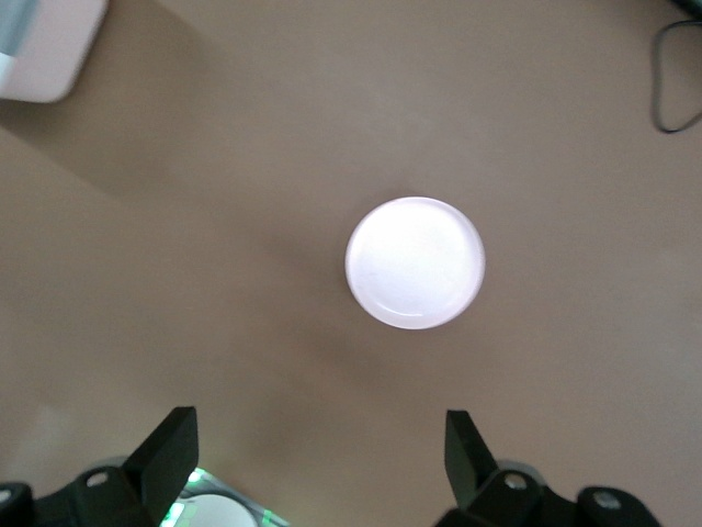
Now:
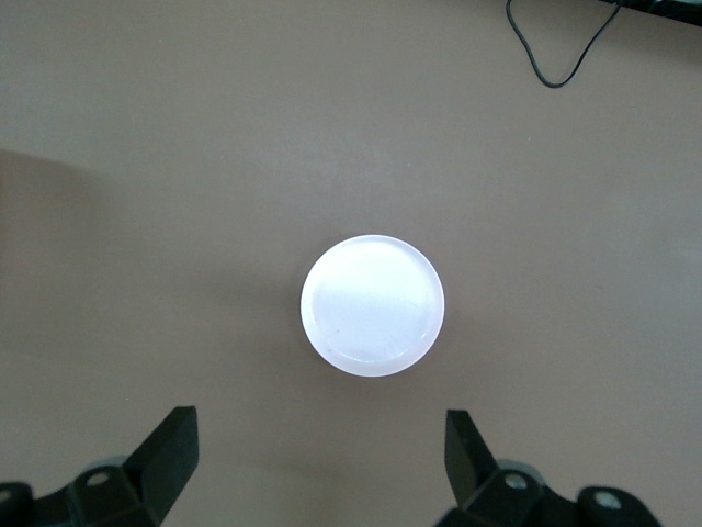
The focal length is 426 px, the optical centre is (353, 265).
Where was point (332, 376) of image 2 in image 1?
[353, 309]
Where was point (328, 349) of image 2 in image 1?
[359, 286]
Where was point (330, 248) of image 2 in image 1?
[397, 199]
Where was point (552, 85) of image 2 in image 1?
[662, 128]
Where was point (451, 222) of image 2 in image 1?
[513, 218]
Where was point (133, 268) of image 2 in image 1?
[214, 146]
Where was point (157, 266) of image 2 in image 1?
[237, 152]
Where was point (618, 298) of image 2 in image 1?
[627, 342]
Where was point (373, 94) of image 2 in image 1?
[495, 71]
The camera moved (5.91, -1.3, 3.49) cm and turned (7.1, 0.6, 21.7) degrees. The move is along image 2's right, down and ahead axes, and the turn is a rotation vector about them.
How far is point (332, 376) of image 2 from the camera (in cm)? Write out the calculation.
Match in image 1: (353, 309)
Lens distortion: small
Corrected for the turn = (353, 309) rotated by (-7.1, -0.6, -21.7) degrees = (375, 360)
Parallax in x = 375 - 332 = 43 px
Pixels from centre = 375 - 353 = 22 px
Depth = (focal length × move right - pixels from centre × move ahead) / parallax = (426 × 5.91 - 22 × 3.49) / 43 = (2517.66 - 76.78) / 43 = 2440.88 / 43 = 56.8 cm
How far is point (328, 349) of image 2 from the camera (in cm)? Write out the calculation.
Match in image 1: (359, 286)
Lens distortion: small
Corrected for the turn = (359, 286) rotated by (-7.1, -0.6, -21.7) degrees = (372, 335)
Parallax in x = 372 - 328 = 44 px
Pixels from centre = 372 - 353 = 19 px
Depth = (focal length × move right - pixels from centre × move ahead) / parallax = (426 × 5.91 - 19 × 3.49) / 44 = (2517.66 - 66.31) / 44 = 2451.35 / 44 = 55.7 cm
